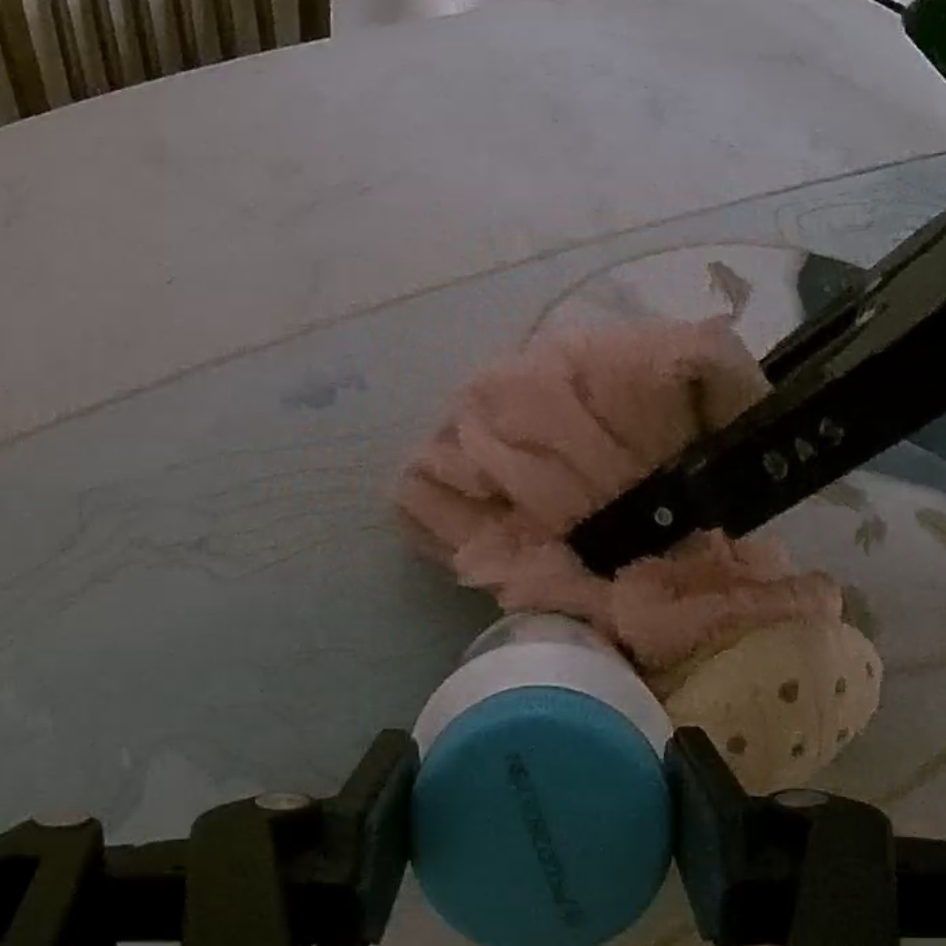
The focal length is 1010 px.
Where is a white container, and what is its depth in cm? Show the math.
Pixel: (546, 694)
Endpoints: (414, 788), (669, 788)
Size in pixels = 669 - 414 = 255 px
True size ≈ 3.5 cm
Distance from the camera = focal length × true size / size in pixels = 1010 × 3.5 / 255 = 13.9 cm
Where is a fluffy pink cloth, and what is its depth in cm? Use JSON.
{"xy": [552, 452], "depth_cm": 28.8}
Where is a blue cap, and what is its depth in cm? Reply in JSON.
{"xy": [542, 837], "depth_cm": 13.1}
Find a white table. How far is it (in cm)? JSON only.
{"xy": [149, 317], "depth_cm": 43.2}
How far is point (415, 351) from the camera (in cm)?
42.3
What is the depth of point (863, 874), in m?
0.090
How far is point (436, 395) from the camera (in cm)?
40.5
